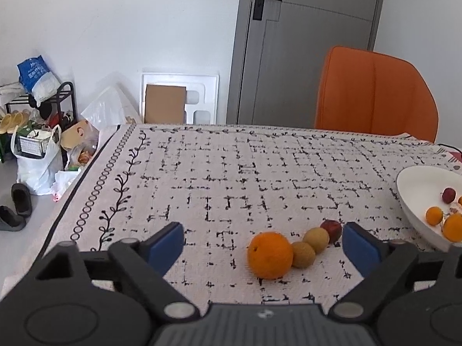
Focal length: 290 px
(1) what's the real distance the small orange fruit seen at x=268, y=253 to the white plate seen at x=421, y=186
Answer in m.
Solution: About 0.286 meters
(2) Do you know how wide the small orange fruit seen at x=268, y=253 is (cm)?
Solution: About 4.0 centimeters
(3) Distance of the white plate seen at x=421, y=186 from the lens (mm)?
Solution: About 392 millimeters
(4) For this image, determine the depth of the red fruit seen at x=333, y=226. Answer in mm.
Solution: About 296 millimeters
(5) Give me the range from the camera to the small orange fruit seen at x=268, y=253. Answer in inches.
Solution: About 9.3 inches
